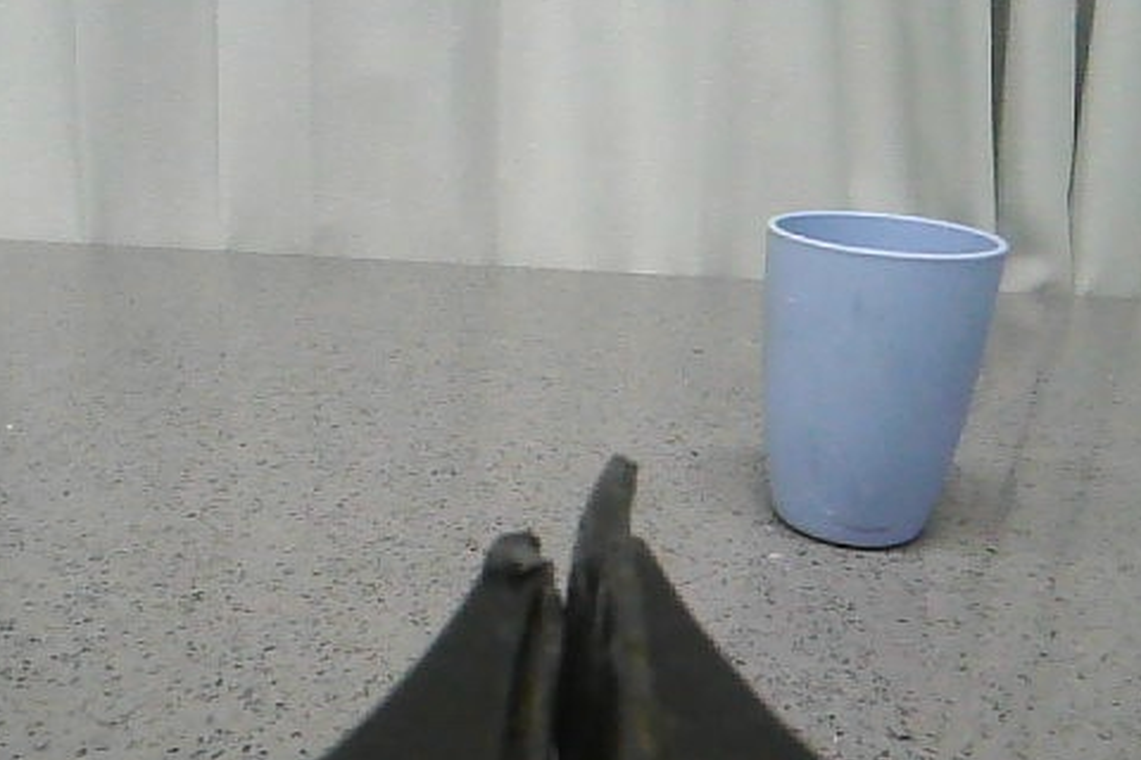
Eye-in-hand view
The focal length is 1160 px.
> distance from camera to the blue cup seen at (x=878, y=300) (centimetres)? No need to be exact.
Roughly 36 centimetres from the viewpoint.
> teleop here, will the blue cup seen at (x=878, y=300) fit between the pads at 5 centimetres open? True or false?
False
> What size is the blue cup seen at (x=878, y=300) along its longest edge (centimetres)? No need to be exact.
That's around 12 centimetres.
